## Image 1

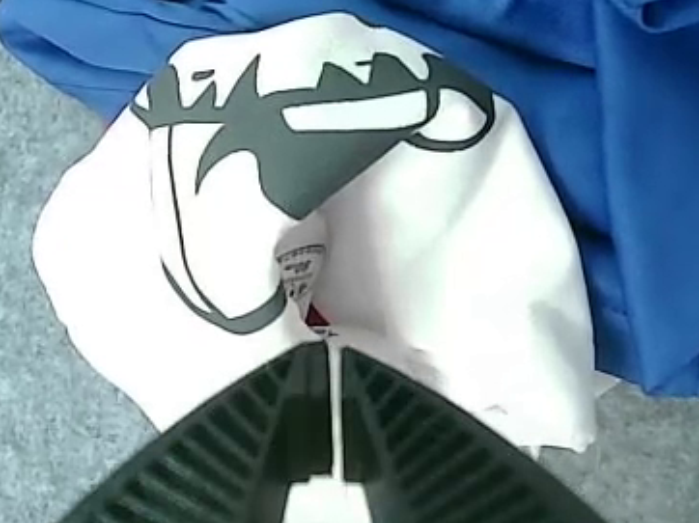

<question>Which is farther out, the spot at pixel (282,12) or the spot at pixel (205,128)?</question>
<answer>The spot at pixel (282,12).</answer>
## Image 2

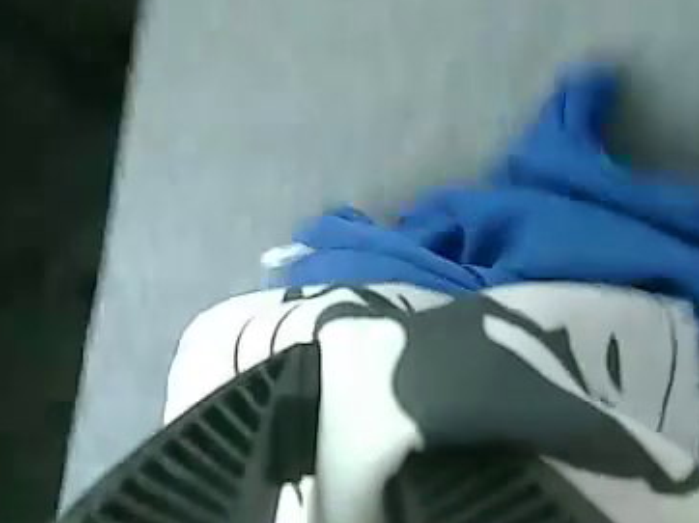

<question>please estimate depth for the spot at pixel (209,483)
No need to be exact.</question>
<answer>10 cm.</answer>
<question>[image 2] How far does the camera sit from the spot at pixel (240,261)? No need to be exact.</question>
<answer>44 cm.</answer>
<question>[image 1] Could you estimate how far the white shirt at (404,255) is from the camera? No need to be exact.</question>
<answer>22 cm.</answer>
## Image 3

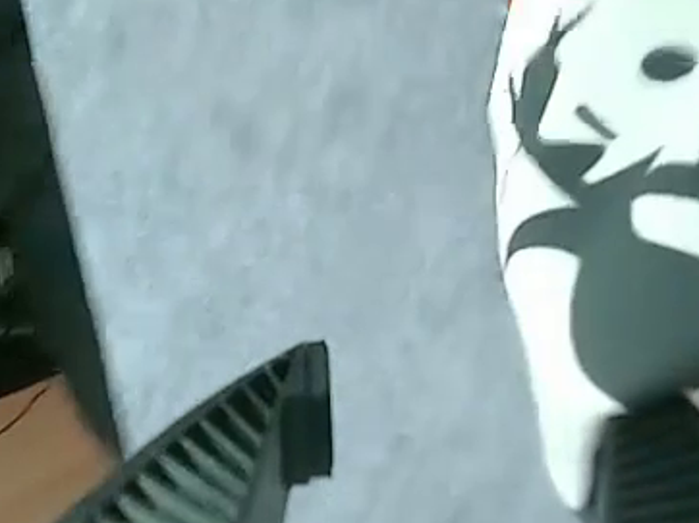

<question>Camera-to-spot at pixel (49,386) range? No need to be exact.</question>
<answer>151 cm.</answer>
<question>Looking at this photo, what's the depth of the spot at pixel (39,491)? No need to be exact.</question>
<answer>142 cm.</answer>
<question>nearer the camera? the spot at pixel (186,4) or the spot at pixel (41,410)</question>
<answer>The spot at pixel (186,4).</answer>
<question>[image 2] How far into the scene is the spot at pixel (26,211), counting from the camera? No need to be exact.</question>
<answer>82 cm.</answer>
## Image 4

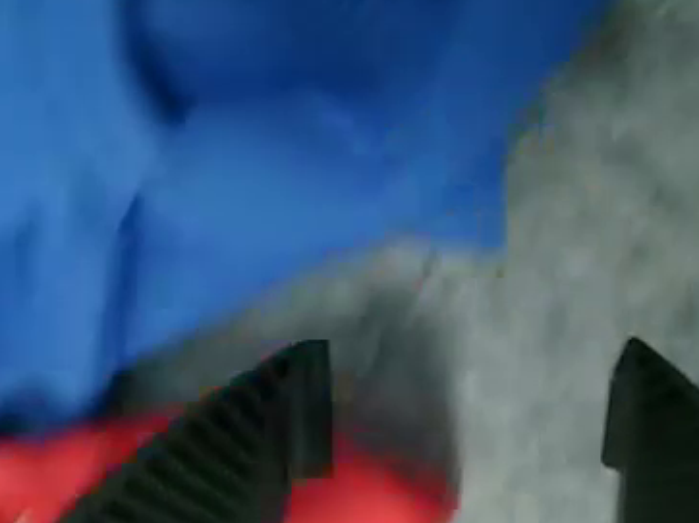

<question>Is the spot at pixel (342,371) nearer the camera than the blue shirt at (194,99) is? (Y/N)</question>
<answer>N.</answer>
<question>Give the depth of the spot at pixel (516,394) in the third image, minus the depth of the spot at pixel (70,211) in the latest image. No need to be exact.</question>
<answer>12 cm.</answer>
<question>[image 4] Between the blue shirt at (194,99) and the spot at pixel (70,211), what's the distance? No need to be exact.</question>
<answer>3 cm.</answer>
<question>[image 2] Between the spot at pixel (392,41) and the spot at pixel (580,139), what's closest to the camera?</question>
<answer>The spot at pixel (580,139).</answer>
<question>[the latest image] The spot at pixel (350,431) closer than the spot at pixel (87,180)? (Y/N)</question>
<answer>N.</answer>
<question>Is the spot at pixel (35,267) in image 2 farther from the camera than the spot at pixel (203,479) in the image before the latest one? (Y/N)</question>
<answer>Y.</answer>
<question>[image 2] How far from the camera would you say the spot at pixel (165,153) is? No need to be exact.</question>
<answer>48 cm.</answer>
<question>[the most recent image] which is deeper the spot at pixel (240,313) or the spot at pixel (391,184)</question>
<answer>The spot at pixel (240,313).</answer>
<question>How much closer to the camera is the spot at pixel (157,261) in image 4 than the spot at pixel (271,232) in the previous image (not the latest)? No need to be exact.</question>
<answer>16 cm.</answer>
